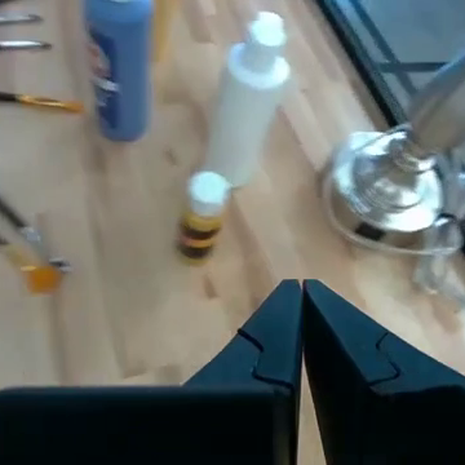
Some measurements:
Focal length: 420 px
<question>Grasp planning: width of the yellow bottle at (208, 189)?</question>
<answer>0.027 meters</answer>
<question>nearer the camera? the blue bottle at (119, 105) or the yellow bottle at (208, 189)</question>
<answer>the yellow bottle</answer>
